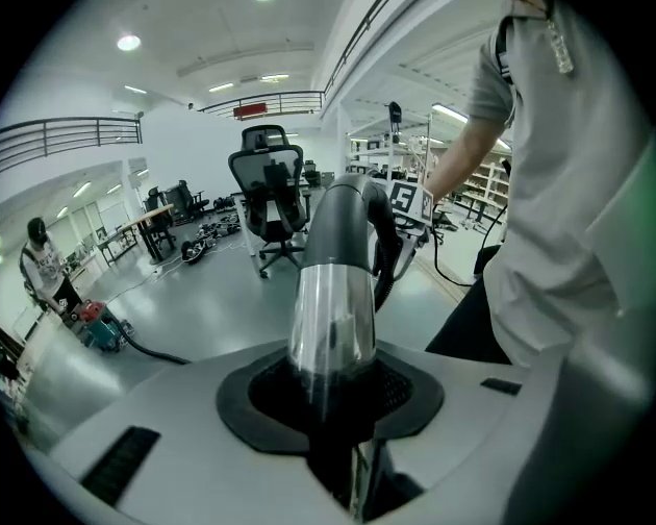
Which is closer to the camera if you compare the spot at pixel (399, 259) and the spot at pixel (395, 317)? Reply in plain English.
The spot at pixel (399, 259), I think.

Depth reading at the spot at pixel (398, 341)? Reply in plain English.
Around 90.9 centimeters.

The spot at pixel (395, 317) to the spot at pixel (399, 259), how far? Reply in plain English.
Looks like 95.0 centimeters.

Please tell me the depth of the spot at pixel (399, 309) as seen from the camera. Reply in plain English.
Roughly 112.0 centimeters.

which of the spot at pixel (285, 275) and the spot at pixel (186, 218) does the camera see from farther away
Reply in plain English.
My answer is the spot at pixel (186, 218).

What's the spatial distance between the spot at pixel (186, 218) and the spot at pixel (285, 275)? Reply in plain English.
416.9 centimeters or so.

Range to the spot at pixel (226, 198)? Reply in plain English.
Close to 381.3 centimeters.

What's the length of the vector from the spot at pixel (398, 341) to the spot at pixel (399, 309)? Reply in plain English.
About 27.2 centimeters.

